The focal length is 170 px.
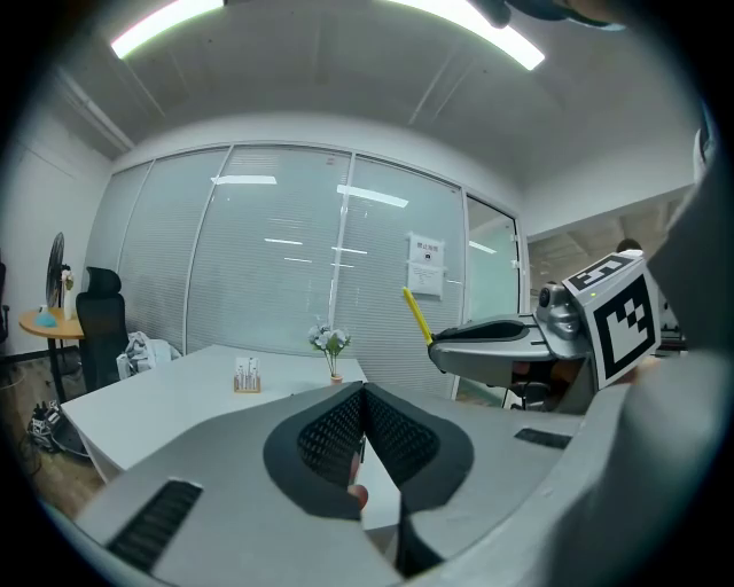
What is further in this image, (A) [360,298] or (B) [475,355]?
(A) [360,298]

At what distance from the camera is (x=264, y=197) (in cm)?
111.0

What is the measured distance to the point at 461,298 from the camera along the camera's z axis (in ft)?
4.655

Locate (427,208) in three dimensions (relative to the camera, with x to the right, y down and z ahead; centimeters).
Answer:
(52.8, -75.2, 139.9)

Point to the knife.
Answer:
[418,317]

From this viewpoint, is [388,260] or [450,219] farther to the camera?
[450,219]

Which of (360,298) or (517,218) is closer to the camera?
(360,298)

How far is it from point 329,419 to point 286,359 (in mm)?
1112

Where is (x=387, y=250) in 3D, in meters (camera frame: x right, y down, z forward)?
(0.149, -0.324, 1.292)

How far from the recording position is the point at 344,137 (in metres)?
1.268

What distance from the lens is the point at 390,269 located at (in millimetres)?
1290

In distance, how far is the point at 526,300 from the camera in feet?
5.353

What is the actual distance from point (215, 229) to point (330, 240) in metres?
0.915

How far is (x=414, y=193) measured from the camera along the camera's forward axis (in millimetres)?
1382

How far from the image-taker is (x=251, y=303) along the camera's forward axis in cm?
106.1

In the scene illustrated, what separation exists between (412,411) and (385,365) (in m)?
1.285

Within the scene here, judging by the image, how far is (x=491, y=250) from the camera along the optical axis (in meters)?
1.658

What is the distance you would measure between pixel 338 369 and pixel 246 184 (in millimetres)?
1550
